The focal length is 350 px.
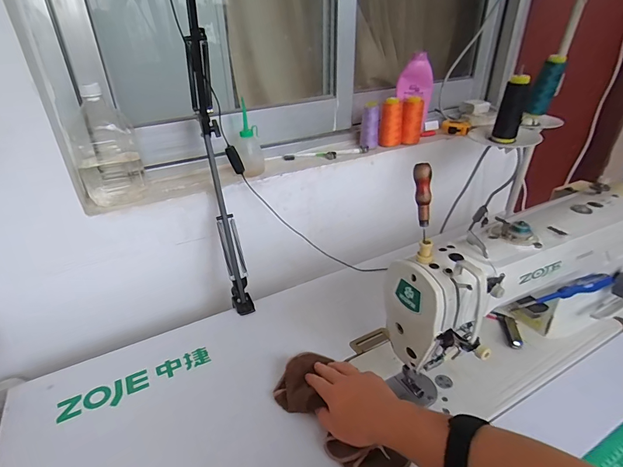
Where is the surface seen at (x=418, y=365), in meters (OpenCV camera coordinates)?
(0.143, 0.177, 0.483)

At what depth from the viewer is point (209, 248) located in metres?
0.741

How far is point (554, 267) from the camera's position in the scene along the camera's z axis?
48.3 cm

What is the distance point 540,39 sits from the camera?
0.799 metres

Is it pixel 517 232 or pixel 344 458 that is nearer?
pixel 344 458

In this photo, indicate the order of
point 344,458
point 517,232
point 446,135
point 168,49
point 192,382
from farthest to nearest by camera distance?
point 446,135
point 168,49
point 192,382
point 517,232
point 344,458

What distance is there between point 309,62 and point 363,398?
0.747 metres

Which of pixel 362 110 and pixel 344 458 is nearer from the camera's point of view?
pixel 344 458

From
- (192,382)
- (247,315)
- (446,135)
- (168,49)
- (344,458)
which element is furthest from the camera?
(446,135)

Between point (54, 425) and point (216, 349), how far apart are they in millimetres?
241

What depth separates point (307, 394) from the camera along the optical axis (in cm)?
49.3

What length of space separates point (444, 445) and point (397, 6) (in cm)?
111.6

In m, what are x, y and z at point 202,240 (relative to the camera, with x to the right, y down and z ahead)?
(-0.230, 0.016, 0.733)

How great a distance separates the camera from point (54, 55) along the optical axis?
0.538 m

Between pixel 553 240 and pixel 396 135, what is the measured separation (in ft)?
1.461

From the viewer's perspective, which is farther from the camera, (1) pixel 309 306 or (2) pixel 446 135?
(2) pixel 446 135

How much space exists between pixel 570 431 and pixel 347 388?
0.606m

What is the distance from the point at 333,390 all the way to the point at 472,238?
271mm

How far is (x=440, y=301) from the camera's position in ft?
1.347

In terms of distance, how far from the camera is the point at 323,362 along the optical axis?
0.576 metres

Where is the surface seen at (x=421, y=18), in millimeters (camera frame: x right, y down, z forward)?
(302, -594, 998)

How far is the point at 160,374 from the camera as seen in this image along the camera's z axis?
55.2cm

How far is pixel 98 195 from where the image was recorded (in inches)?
24.05
